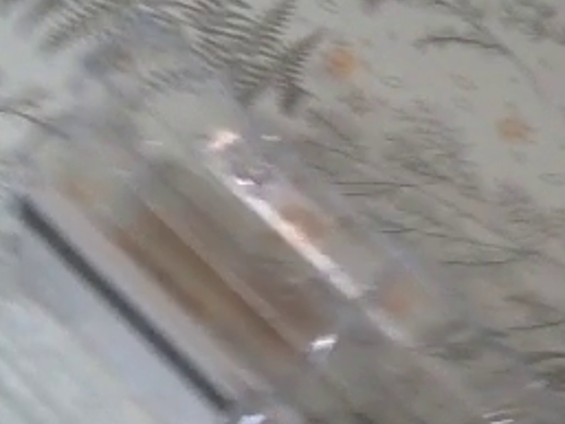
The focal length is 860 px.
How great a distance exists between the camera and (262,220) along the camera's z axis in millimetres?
333

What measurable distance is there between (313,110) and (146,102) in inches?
2.66

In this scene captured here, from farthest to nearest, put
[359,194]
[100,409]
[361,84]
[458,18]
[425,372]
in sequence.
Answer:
[458,18], [361,84], [359,194], [425,372], [100,409]

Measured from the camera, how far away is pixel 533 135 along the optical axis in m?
0.371

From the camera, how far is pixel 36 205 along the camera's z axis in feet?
0.793

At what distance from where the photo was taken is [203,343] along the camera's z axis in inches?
8.97

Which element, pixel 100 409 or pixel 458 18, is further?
pixel 458 18

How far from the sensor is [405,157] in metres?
0.356

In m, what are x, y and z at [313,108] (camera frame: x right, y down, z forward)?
(0.013, -0.042, 0.359)

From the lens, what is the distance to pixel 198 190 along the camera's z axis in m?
0.335

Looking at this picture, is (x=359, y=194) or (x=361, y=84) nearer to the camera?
(x=359, y=194)

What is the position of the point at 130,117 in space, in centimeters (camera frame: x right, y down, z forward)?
(-5.9, -3.6, 34.4)

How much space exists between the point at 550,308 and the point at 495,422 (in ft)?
0.179

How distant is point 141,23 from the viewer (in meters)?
0.364

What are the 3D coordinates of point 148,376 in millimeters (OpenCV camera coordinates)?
(-39, 48, 249)

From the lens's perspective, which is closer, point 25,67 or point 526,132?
point 25,67

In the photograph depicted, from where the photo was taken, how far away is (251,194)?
1.107ft

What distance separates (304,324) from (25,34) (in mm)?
161

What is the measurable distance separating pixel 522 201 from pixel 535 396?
8.4cm

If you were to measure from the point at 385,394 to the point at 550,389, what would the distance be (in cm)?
6.6

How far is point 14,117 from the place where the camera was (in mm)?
336

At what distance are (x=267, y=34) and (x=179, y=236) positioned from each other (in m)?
0.102

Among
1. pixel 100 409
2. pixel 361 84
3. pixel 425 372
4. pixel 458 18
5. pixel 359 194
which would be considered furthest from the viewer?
pixel 458 18
